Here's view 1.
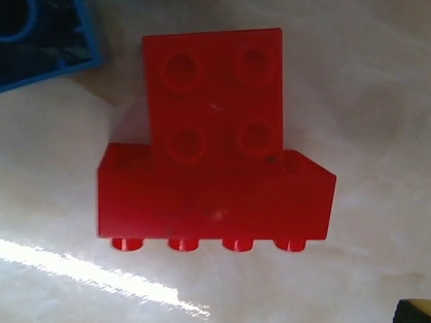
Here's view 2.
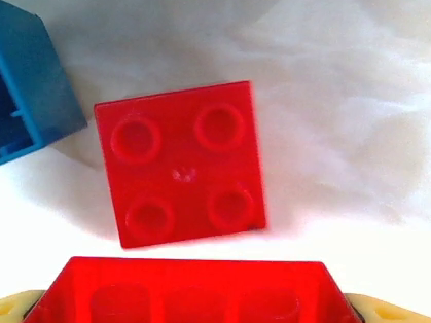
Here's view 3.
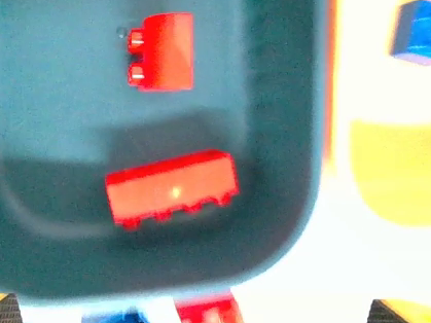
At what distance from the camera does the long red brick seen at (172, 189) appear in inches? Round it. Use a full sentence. Along the camera's viewing axis, the long red brick seen at (172, 189) is 8 in out.
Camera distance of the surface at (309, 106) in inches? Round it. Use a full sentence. The distance from the camera to the surface at (309, 106) is 7 in.
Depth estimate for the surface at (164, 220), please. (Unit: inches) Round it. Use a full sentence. From the viewpoint of this photo, the surface at (164, 220) is 9 in away.
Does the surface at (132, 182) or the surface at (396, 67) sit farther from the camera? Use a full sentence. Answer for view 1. Given the surface at (132, 182) and the surface at (396, 67), the farther one from the lens is the surface at (396, 67).
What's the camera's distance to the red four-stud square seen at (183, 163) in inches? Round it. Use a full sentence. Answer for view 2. The red four-stud square seen at (183, 163) lies at roughly 3 in from the camera.
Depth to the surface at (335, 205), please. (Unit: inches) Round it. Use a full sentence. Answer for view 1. The surface at (335, 205) lies at roughly 6 in from the camera.
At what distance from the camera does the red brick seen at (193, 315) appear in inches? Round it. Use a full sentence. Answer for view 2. The depth of the red brick seen at (193, 315) is 3 in.
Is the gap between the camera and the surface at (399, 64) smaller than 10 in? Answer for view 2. Yes.
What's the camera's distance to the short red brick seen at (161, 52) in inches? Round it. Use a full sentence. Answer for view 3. Relative to the camera, the short red brick seen at (161, 52) sits at a depth of 7 in.
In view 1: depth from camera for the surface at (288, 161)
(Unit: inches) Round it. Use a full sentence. From where the picture was taken, the surface at (288, 161) is about 5 in away.
